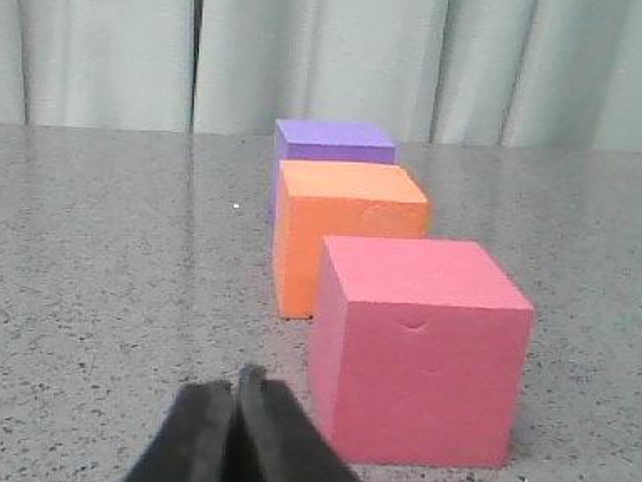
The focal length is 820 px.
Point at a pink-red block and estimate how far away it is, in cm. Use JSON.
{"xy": [422, 325], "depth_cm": 25.9}
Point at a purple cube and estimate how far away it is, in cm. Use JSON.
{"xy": [300, 139], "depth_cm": 45.6}
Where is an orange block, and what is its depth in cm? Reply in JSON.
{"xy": [328, 198], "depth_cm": 36.0}
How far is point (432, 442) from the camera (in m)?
0.275
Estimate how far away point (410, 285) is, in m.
0.271
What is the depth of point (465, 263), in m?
0.291
